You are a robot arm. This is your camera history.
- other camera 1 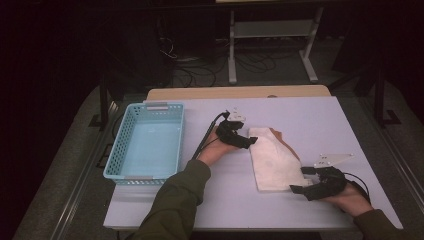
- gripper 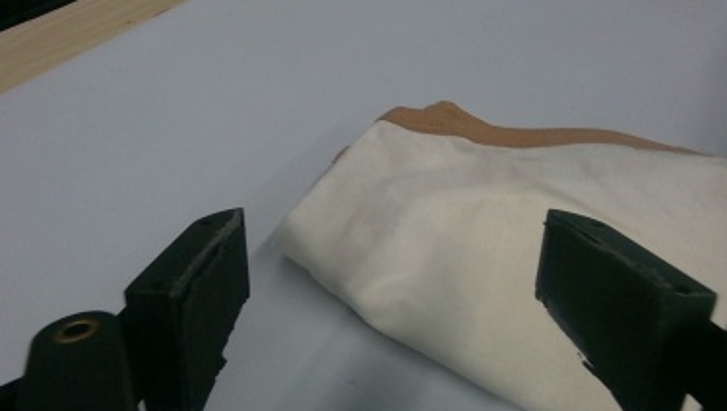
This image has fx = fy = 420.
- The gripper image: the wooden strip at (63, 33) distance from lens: 0.281 meters
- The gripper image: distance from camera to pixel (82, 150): 0.190 meters
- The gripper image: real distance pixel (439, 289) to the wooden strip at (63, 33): 0.304 meters
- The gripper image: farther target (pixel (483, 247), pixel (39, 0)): Pixel (39, 0)
